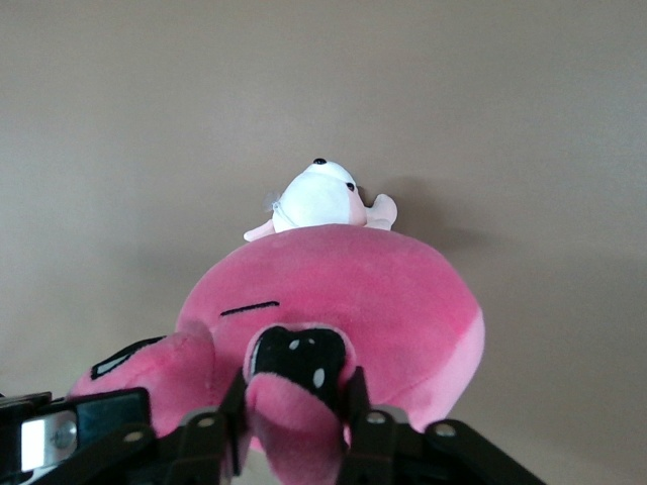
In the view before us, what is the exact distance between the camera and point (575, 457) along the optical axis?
47.8 cm

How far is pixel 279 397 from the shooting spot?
12.8 cm

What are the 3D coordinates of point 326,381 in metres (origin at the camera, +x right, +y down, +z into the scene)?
(0.000, 0.047, 0.134)

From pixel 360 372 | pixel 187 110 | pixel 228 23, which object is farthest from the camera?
pixel 187 110

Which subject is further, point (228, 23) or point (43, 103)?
point (43, 103)

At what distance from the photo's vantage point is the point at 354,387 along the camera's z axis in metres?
0.14

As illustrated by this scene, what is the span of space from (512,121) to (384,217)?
0.19 metres

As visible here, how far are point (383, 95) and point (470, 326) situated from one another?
0.41 metres

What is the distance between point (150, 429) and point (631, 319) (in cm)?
50.3

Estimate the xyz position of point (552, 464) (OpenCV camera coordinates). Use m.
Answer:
(0.288, 0.280, 0.492)

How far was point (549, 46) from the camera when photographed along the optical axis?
1.388 feet

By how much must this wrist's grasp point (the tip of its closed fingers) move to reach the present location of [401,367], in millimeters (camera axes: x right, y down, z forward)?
(43, -8, 1)

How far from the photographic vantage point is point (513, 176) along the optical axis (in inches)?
18.12

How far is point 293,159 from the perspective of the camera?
0.60 meters

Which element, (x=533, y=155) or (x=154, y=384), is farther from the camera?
(x=533, y=155)

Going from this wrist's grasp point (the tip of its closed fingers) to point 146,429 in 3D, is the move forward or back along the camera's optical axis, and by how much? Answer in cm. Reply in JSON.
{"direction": "back", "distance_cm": 5.3}

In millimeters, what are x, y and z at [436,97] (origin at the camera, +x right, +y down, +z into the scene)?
(137, -183, 486)

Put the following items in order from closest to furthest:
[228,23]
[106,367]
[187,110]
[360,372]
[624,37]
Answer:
[360,372] < [106,367] < [624,37] < [228,23] < [187,110]

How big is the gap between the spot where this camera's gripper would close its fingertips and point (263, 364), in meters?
0.04

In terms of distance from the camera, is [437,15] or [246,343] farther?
[437,15]

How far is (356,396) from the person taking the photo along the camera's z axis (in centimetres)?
13.2

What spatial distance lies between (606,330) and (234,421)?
0.47 m

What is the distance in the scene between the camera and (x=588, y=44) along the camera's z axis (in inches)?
16.04

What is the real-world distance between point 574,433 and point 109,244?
0.89 metres

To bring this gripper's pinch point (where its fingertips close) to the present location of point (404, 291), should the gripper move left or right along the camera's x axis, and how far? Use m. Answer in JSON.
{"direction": "right", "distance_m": 0.048}

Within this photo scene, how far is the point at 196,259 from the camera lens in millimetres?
729

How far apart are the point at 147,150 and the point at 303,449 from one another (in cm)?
75.0
